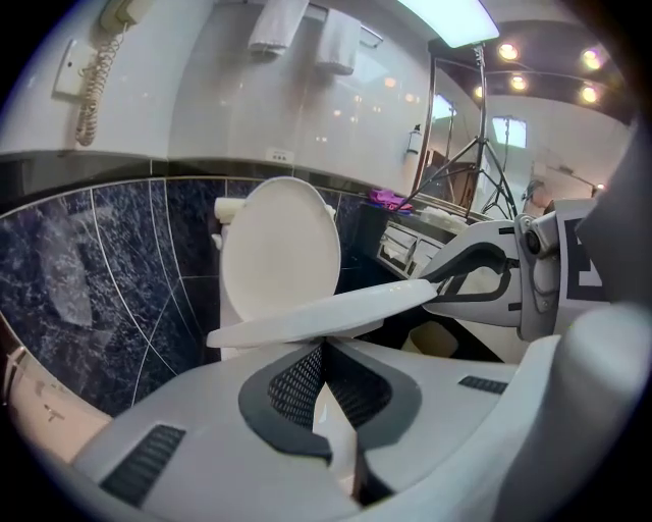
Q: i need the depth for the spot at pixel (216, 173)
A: 432mm.
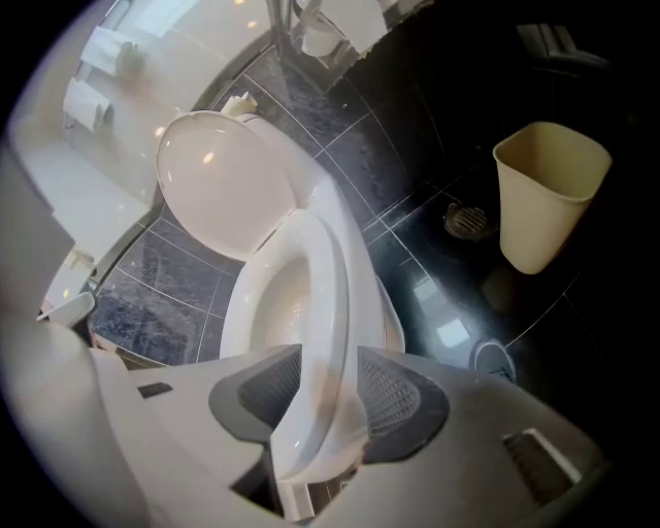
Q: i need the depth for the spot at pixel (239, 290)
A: 392mm.
